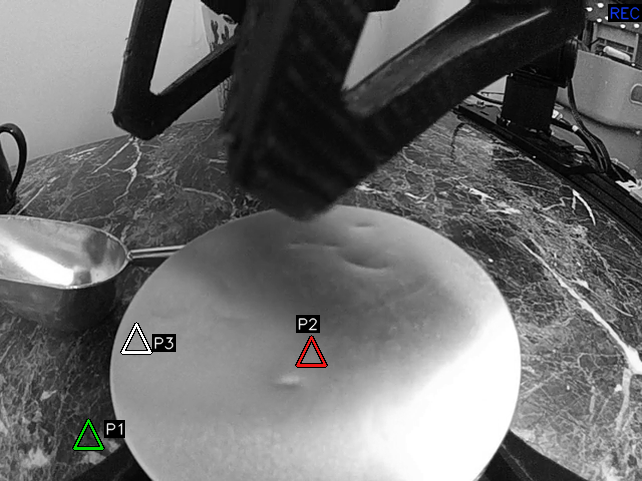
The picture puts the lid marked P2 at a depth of 6.1 cm.
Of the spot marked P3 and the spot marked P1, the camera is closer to the spot marked P3.
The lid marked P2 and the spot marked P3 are 3.6 cm apart.
